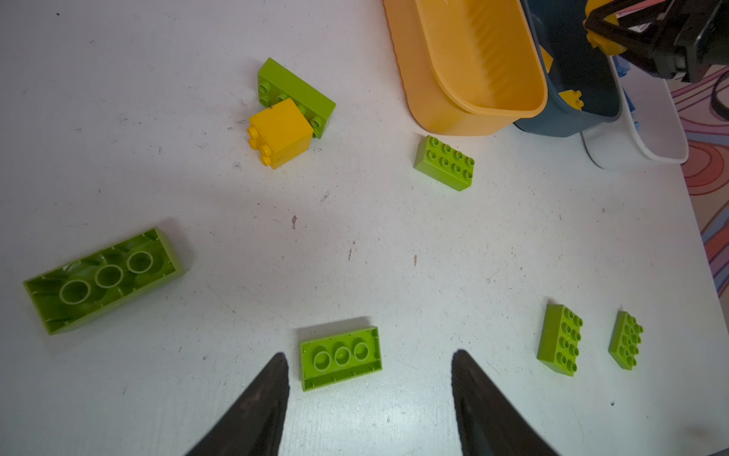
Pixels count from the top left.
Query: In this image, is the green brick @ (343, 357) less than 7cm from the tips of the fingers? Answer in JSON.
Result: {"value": false}
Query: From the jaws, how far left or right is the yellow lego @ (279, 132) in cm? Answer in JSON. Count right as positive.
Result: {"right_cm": -6.6}
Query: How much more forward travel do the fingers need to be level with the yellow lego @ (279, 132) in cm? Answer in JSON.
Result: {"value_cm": 14.9}
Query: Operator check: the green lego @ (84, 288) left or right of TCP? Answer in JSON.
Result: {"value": "left"}
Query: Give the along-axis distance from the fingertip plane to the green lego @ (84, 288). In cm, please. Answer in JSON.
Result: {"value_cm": 5.8}
